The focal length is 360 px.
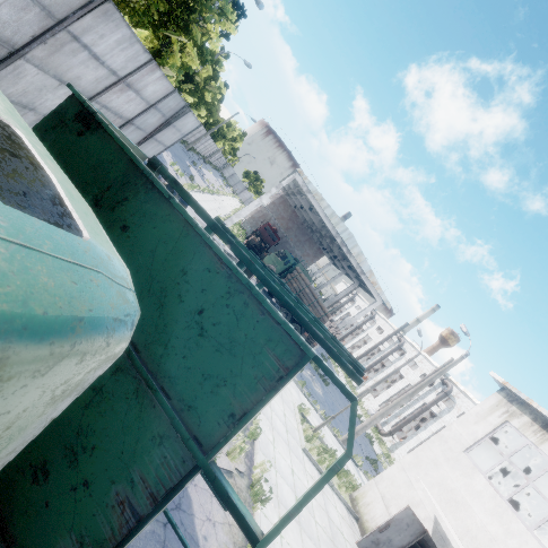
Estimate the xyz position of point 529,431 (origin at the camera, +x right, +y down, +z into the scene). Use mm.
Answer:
(9235, 5608, 13217)

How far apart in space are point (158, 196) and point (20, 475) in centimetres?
150

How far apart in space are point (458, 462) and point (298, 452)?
6099mm

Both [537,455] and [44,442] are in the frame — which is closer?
[44,442]

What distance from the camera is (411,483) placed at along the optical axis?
14597 millimetres

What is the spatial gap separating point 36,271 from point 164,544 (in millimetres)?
6177

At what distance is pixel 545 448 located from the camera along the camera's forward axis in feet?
40.8

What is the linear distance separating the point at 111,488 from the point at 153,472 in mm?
207

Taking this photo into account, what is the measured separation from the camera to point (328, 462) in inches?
599

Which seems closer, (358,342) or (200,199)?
(200,199)

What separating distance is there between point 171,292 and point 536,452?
782 inches

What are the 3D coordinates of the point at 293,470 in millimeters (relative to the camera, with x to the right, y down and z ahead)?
(636, 6093, 11956)

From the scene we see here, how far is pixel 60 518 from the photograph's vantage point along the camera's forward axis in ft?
5.81

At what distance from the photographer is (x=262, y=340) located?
5.65 ft

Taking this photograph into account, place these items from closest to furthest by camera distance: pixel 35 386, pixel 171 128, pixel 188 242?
pixel 35 386 < pixel 188 242 < pixel 171 128

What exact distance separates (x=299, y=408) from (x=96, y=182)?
52.6ft

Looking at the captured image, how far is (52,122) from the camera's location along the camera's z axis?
2.39m

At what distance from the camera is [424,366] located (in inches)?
1955

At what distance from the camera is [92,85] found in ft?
27.0

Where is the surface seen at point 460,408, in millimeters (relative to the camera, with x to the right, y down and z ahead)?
(20594, 14619, 40443)

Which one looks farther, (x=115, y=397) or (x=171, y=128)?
(x=171, y=128)

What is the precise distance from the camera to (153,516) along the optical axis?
164 centimetres

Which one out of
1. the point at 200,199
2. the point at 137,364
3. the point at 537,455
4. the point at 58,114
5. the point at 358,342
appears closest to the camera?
the point at 137,364
